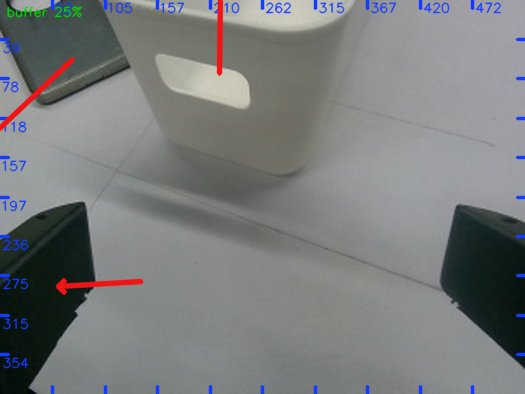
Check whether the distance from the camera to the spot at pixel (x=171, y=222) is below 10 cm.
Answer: No.
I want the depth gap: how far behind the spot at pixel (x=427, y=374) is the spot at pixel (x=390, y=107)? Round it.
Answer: 7 cm.
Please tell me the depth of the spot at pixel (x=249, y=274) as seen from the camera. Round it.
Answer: 17 cm.
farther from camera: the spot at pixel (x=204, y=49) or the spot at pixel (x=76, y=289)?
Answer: The spot at pixel (x=204, y=49).
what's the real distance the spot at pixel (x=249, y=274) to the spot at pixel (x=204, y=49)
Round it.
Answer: 10 cm.
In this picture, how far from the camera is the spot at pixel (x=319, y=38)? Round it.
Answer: 11 cm.
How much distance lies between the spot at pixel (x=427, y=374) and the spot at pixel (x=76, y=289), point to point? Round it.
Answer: 14 cm.
